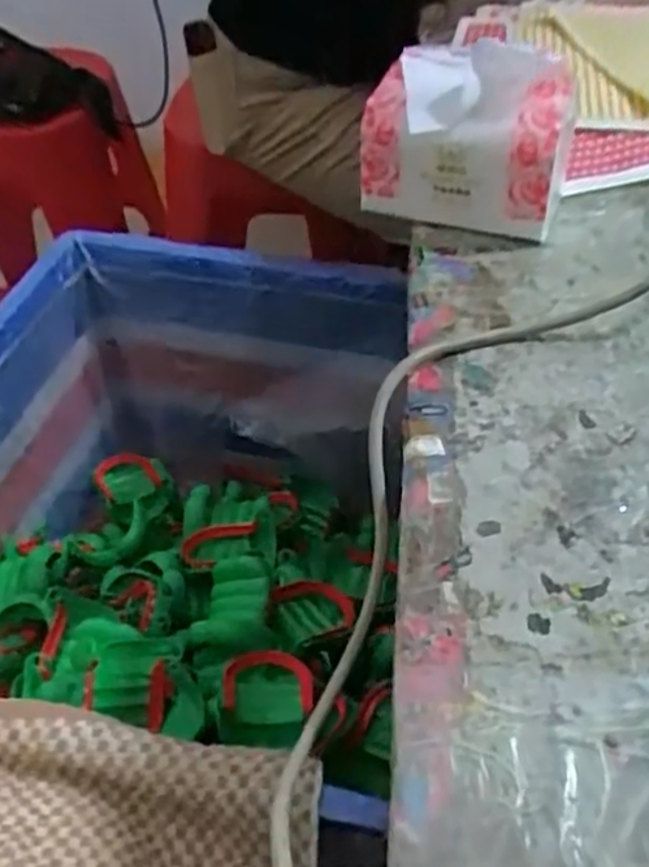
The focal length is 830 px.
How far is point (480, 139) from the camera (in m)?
0.496
